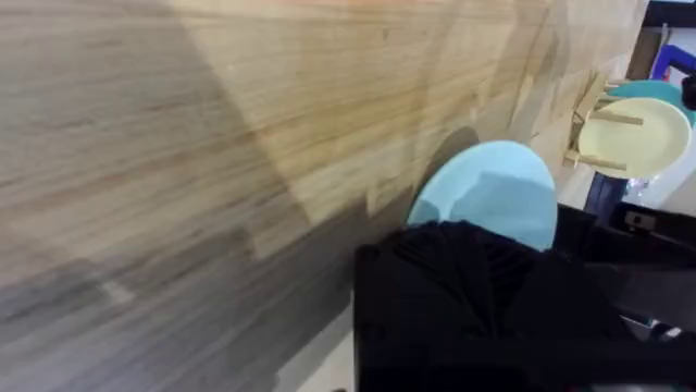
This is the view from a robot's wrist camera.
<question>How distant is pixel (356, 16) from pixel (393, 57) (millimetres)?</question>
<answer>27</answer>
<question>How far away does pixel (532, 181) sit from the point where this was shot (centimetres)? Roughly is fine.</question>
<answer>21</answer>
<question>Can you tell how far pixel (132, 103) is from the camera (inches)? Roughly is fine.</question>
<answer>3</answer>
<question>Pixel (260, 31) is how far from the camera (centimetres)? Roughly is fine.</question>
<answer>10</answer>
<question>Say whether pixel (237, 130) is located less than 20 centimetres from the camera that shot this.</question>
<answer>yes</answer>
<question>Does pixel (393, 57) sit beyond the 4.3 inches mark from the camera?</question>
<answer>yes</answer>
